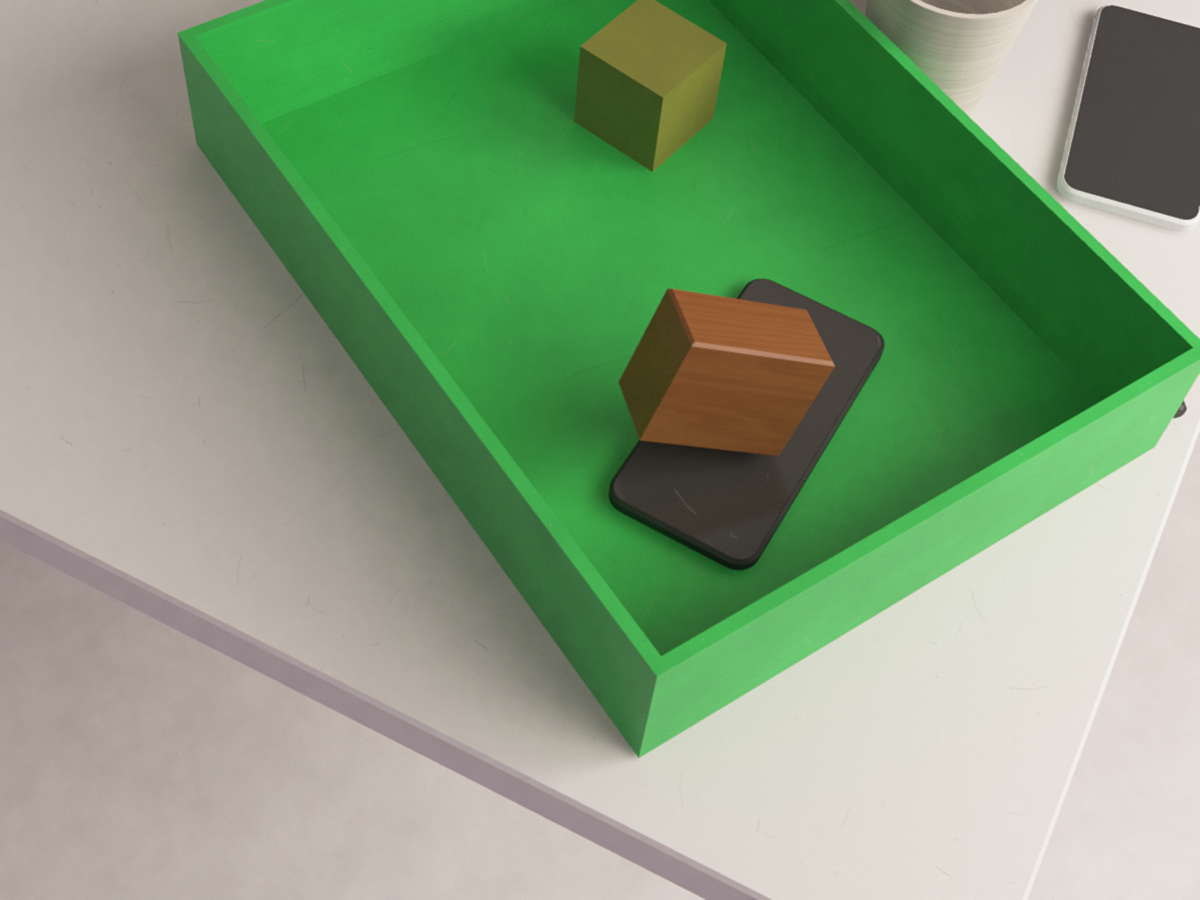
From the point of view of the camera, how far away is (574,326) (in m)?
0.826

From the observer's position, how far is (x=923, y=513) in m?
0.694

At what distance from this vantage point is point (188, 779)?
1.400 meters

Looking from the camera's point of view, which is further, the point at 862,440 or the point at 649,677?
the point at 862,440

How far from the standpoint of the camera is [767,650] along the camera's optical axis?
0.699 m

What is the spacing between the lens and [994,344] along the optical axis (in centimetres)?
83.9

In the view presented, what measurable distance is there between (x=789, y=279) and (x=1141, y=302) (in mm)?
172

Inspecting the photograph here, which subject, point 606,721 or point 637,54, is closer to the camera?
point 606,721

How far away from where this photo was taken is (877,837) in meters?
0.695

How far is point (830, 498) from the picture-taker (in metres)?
0.782

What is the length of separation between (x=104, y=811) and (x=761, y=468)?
2.674 ft

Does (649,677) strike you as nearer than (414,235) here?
Yes

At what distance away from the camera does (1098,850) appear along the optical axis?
1.424 meters

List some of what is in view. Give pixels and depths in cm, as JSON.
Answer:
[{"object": "block", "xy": [724, 373], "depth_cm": 72.6}]

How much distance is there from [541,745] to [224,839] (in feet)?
2.453

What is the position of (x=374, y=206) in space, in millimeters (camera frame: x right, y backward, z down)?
(-113, -860, -122)

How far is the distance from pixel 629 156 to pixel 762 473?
0.682 ft

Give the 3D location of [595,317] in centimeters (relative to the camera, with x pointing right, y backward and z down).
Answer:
(-0.2, -83.0, -6.4)
